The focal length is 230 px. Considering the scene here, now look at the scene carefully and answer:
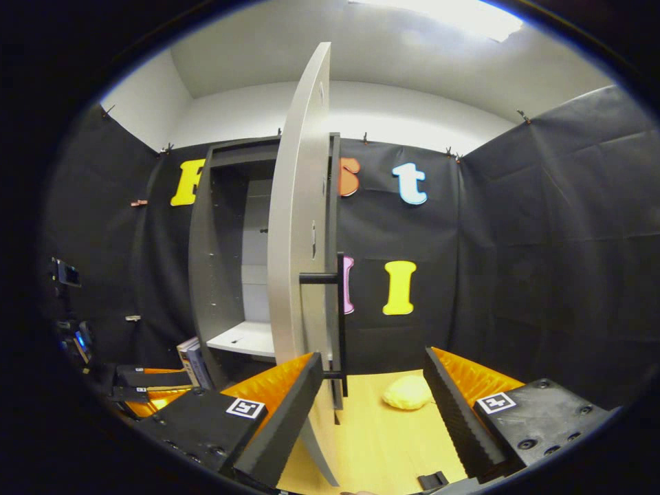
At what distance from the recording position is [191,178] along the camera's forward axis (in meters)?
1.012

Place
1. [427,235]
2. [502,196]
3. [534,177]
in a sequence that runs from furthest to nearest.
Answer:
[427,235]
[502,196]
[534,177]

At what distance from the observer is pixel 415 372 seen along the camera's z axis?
2.460 ft

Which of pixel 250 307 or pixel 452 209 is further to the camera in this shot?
pixel 452 209

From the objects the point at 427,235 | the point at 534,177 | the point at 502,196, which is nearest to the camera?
the point at 534,177

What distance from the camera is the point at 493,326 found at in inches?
28.56

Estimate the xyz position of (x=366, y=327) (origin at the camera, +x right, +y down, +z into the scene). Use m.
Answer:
(0.172, 0.452, 1.019)

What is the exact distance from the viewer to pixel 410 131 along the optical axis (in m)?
1.178

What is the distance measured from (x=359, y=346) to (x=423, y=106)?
6.295 feet

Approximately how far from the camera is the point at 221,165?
54.7cm

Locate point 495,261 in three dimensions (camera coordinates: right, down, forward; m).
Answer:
(0.729, 0.069, 0.780)

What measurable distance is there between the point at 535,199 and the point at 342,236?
2.917 ft

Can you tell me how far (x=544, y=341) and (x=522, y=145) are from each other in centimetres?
92.5

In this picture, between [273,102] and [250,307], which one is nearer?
[250,307]

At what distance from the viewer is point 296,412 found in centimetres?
7.8

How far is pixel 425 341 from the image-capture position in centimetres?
99.2

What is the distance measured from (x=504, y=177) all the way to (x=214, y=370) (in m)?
1.397

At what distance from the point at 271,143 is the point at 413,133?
1068mm

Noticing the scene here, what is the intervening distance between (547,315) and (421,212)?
2.717ft

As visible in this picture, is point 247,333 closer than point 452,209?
Yes

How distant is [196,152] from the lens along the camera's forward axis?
104.3cm

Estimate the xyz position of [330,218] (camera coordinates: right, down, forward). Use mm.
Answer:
(0, -77, 509)

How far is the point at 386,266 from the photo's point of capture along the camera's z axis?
1.038 m
